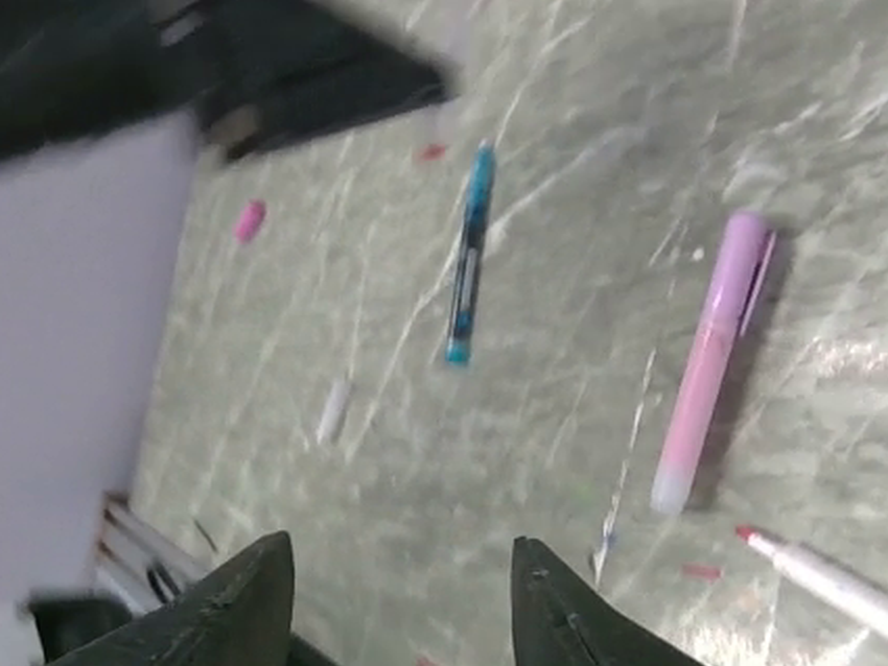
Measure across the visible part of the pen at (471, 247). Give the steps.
Actual size ~ 12.0 cm
Edge pixels: (456, 364), (485, 142)
Size in the image = sqrt((485 - 456)**2 + (364 - 142)**2) = 224 px
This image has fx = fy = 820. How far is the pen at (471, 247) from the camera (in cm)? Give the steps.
Depth = focal length * actual size / size in the image = 820 * 12.0 / 224 = 43.9 cm
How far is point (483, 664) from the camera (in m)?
0.41
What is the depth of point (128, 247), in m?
0.72
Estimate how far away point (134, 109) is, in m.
0.28
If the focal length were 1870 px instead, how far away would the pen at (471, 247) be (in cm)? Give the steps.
Depth = focal length * actual size / size in the image = 1870 * 12.0 / 224 = 100.2 cm
